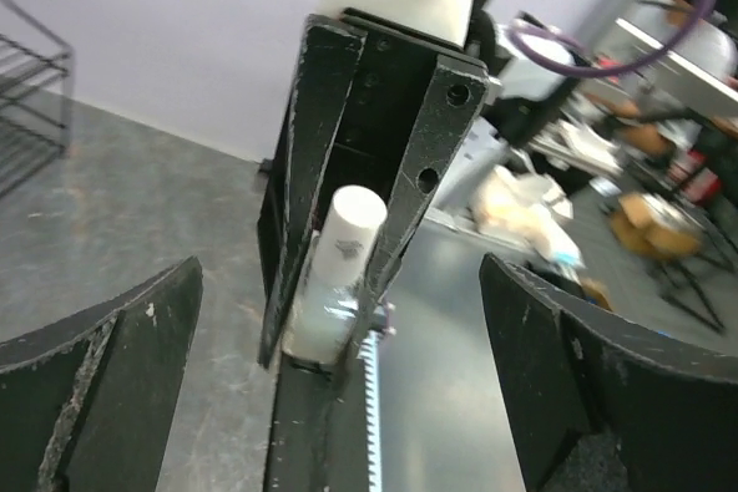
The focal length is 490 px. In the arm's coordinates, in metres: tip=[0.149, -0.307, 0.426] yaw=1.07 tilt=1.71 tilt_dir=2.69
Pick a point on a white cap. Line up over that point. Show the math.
White cap: at (357, 216)
Going straight down, the gripper lands at: (340, 267)
Error right in the image ≈ -0.003 m
Error up in the image ≈ 0.002 m
Image right, in the arm's axes = (cos(yaw), sin(yaw)) = (cos(1.07), sin(1.07)) = (0.480, 0.877)
Image up, in the arm's axes = (-sin(yaw), cos(yaw)) = (-0.877, 0.480)
Move = error right × image right + error up × image up = -0.003 × (0.480, 0.877) + 0.002 × (-0.877, 0.480) = (-0.003, -0.002) m
Target = tip + move = (0.149, -0.307) + (-0.003, -0.002) = (0.146, -0.309) m
Length of the move = √((-0.003)² + (-0.002)²) = 0.004 m
Lined up before moving (within 0.02 m)? 0.004 < 0.02, so yes
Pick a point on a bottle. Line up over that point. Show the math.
Bottle: at (323, 313)
Going straight down, the gripper lands at: (340, 267)
Error right in the image ≈ 0.002 m
Error up in the image ≈ -0.005 m
Image right, in the arm's axes = (cos(yaw), sin(yaw)) = (cos(1.07), sin(1.07)) = (0.480, 0.877)
Image up, in the arm's axes = (-sin(yaw), cos(yaw)) = (-0.877, 0.480)
Move = error right × image right + error up × image up = 0.002 × (0.480, 0.877) + (-0.005) × (-0.877, 0.480) = (0.005, -0.001) m
Target = tip + move = (0.149, -0.307) + (0.005, -0.001) = (0.154, -0.308) m
Length of the move = √(0.005² + (-0.001)²) = 0.005 m
Lined up before moving (within 0.02 m)? 0.005 < 0.02, so yes
